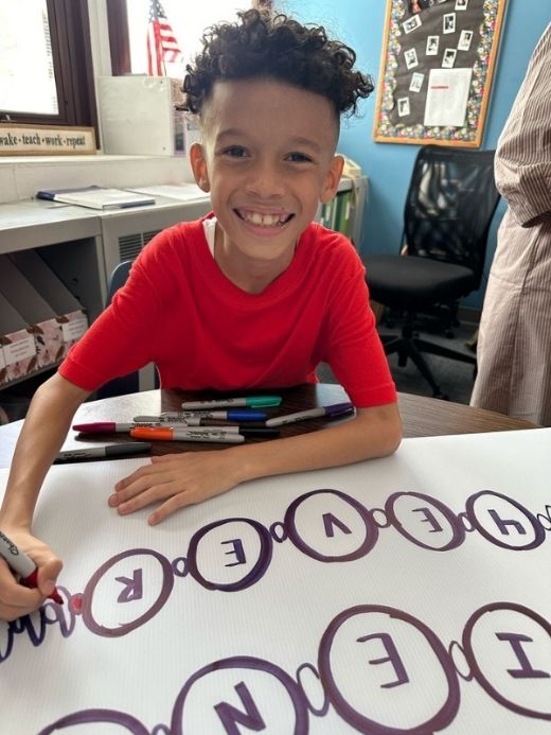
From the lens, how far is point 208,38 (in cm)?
70

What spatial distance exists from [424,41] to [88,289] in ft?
7.19

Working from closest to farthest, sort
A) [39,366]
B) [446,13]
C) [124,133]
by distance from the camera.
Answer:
[39,366]
[124,133]
[446,13]

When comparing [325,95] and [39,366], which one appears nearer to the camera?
[325,95]

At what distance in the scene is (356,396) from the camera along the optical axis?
0.70 metres

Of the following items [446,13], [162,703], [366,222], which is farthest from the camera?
[366,222]

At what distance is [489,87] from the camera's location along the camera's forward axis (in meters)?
2.55

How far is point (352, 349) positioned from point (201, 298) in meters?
0.25

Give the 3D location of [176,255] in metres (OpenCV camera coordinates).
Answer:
(-0.15, -0.17, 0.79)

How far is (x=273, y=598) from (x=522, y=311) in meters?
0.90

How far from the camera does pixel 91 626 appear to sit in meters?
0.40

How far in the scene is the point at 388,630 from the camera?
397 millimetres

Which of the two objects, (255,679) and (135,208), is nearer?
(255,679)

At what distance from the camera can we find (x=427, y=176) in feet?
7.75

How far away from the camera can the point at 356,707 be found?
1.13 ft

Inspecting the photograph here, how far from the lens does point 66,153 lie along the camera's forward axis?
1.92 meters

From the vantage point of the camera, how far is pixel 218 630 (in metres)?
0.39

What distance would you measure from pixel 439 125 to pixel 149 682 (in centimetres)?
293

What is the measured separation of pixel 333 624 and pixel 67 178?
178 cm

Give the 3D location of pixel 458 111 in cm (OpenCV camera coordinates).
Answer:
(93, -129, 265)

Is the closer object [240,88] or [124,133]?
[240,88]

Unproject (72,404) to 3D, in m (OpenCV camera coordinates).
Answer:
(-0.25, 0.05, 0.65)

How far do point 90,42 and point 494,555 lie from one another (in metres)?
2.35
